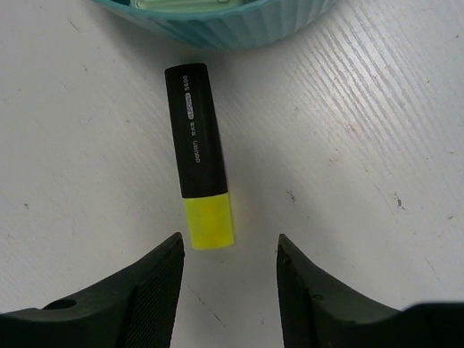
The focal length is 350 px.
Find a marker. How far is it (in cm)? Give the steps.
Location: (191, 103)
Endpoints: (185, 65), (213, 248)
Size in pixels = √((213 - 185)² + (248 - 65)²) = 185 px
Real size ≈ 10.5 cm
Distance = focal length × real size / size in pixels = 350 × 10.5 / 185 = 19.9 cm
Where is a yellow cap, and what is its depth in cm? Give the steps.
Location: (209, 215)
Endpoints: (206, 197), (213, 247)
Size in pixels = √((213 - 206)² + (247 - 197)²) = 50 px
Real size ≈ 3.0 cm
Distance = focal length × real size / size in pixels = 350 × 3.0 / 50 = 21.0 cm
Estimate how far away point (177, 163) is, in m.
0.205
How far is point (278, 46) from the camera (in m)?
0.190
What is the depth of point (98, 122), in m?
0.214
